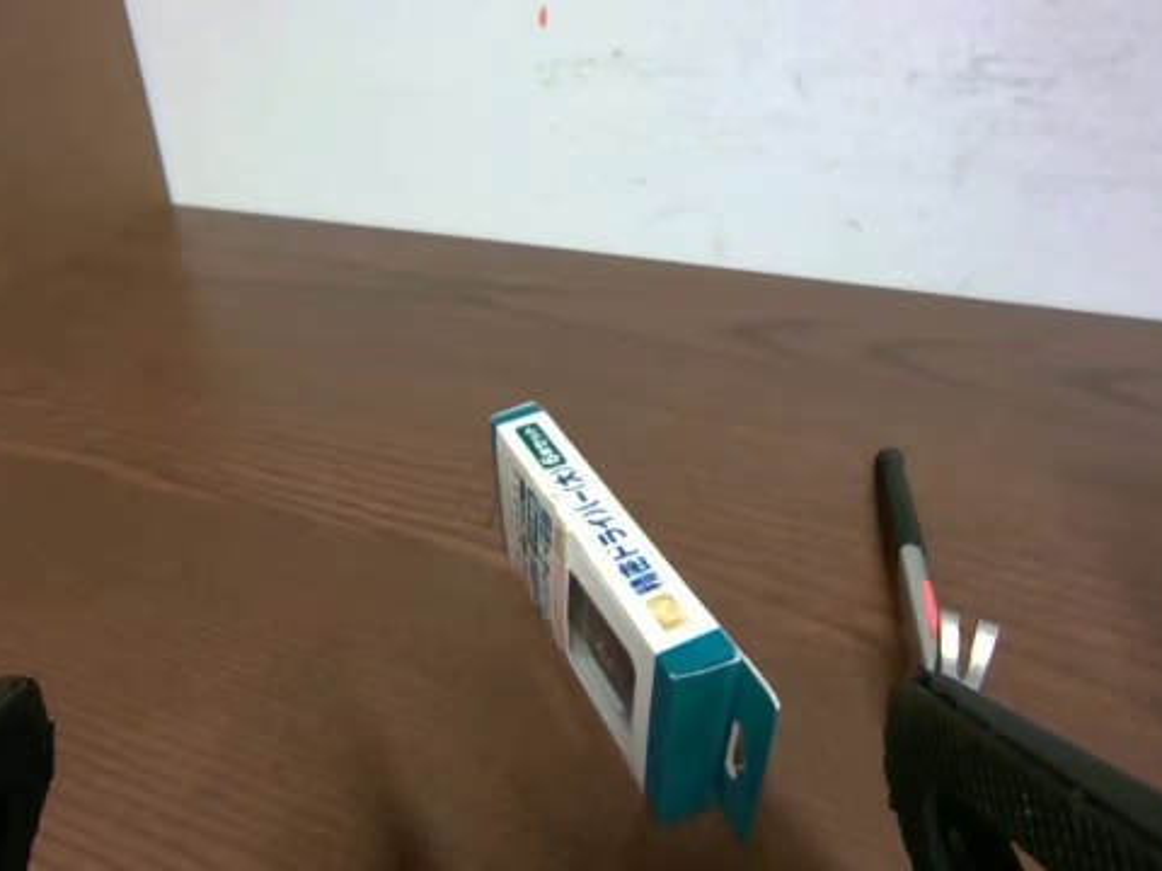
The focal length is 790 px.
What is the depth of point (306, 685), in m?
0.294
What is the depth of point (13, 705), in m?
0.084
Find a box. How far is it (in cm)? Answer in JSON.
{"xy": [681, 698], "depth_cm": 20.8}
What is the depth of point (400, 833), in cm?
24.8
